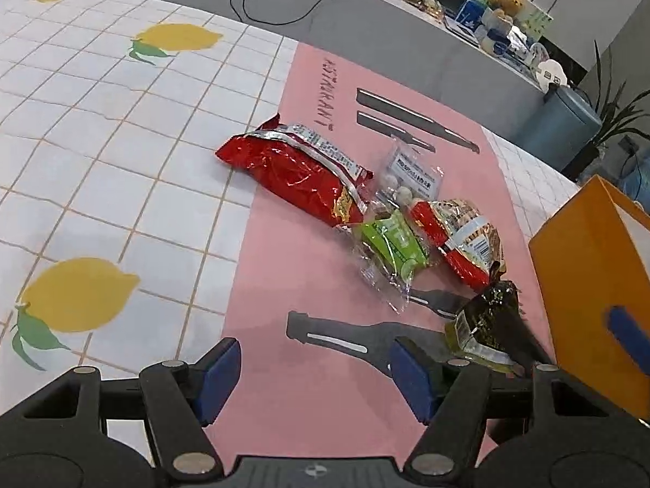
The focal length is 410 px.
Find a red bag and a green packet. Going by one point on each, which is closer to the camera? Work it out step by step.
Red bag: at (297, 169), depth ≈ 28.4 cm
Green packet: at (389, 246), depth ≈ 25.4 cm
Compare the depths: 25.4 < 28.4
Answer: green packet
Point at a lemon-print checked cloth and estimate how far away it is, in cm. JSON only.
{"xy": [68, 157], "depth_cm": 24.0}
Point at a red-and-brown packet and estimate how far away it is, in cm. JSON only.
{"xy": [468, 239], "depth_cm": 28.2}
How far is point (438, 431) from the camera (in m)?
0.070
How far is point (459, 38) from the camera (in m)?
1.290
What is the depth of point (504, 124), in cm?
153.4
